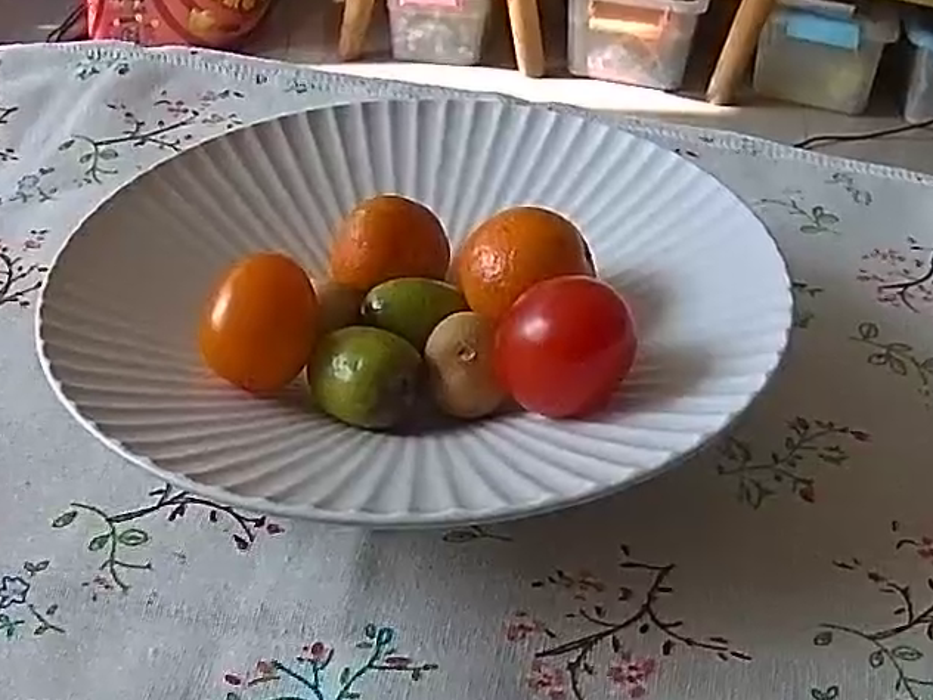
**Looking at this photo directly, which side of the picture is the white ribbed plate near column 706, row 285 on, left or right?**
right

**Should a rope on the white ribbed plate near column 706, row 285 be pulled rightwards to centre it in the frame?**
no

